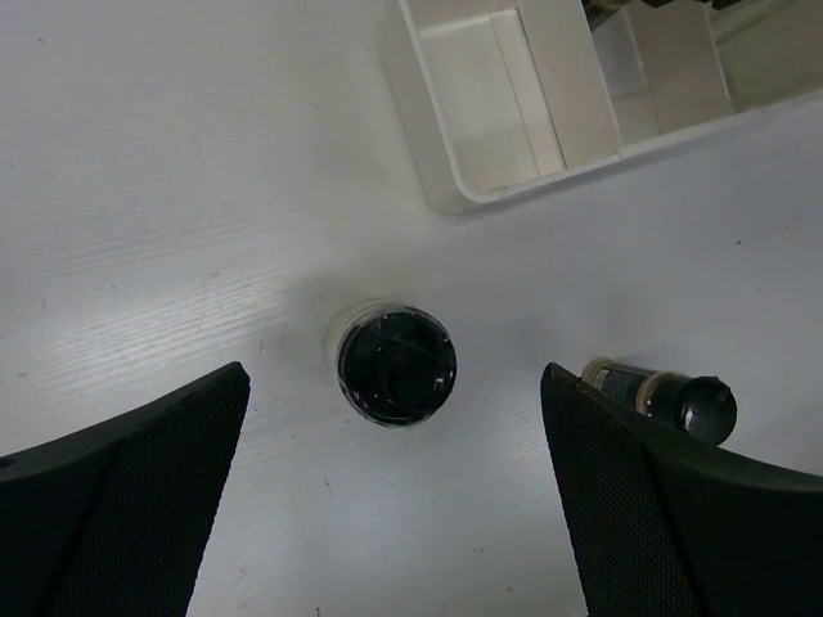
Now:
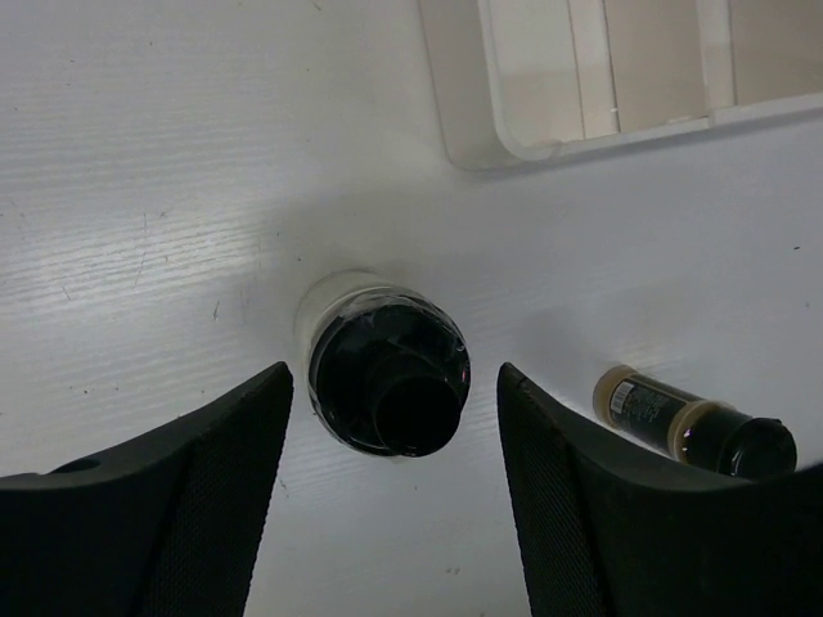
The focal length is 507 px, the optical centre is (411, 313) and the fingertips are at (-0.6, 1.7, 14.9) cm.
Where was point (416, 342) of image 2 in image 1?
[412, 336]
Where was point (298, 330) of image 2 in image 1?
[327, 354]
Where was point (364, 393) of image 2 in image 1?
[378, 375]
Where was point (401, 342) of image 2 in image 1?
[401, 338]
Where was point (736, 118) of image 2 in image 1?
[636, 152]
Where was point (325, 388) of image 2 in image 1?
[351, 377]
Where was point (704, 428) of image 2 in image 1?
[659, 393]
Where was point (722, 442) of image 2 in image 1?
[671, 401]
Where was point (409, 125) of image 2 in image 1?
[396, 187]
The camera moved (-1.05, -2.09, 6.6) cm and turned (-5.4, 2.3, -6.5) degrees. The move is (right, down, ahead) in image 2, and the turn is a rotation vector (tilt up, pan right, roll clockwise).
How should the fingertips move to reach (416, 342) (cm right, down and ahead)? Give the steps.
Match in image 1: (412, 336)
Lens distortion: small
Corrected for the turn = (412, 336) rotated by (5.4, -2.3, 6.5) degrees = (392, 287)
Parallax in y = 287 - 342 = -55 px
Pixels from centre = 287 - 313 = -26 px
Depth = (focal length * move down - pixels from centre * move ahead) / parallax = (507 * (-2.09) - (-26) * 6.6) / (-55) = (-1059.63 - (-171.6)) / (-55) = -888.03 / (-55) = 16.1 cm
Right of the camera = (x - centre x) * depth / focal length = (416 - 411) * 16.1 / 507 = 0.2 cm
Down from the camera = (y - centre y) * depth / focal length = (342 - 313) * 16.1 / 507 = 0.9 cm
Offset = (right, down, depth) - fingertips = (0.2, 0.9, 16.1) - (-0.6, 1.7, 14.9) = (0.8, -0.8, 1.2) cm
Is that point where the fingertips would close? maybe
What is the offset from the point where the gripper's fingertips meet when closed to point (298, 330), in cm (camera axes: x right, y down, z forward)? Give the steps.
Match in image 1: (327, 354)
Lens distortion: small
Corrected for the turn = (327, 354) rotated by (5.4, -2.3, 6.5) degrees = (305, 295)
Parallax in y = 295 - 330 = -35 px
Pixels from centre = 295 - 313 = -18 px
Depth = (focal length * move down - pixels from centre * move ahead) / parallax = (507 * (-2.09) - (-18) * 6.6) / (-35) = (-1059.63 - (-118.8)) / (-35) = -940.83 / (-35) = 26.9 cm
Right of the camera = (x - centre x) * depth / focal length = (298 - 411) * 26.9 / 507 = -6.0 cm
Down from the camera = (y - centre y) * depth / focal length = (330 - 313) * 26.9 / 507 = 0.9 cm
Offset = (right, down, depth) - fingertips = (-6.0, 0.9, 26.9) - (-0.6, 1.7, 14.9) = (-5.4, -0.8, 12.0) cm
Is that point where the fingertips would close? no
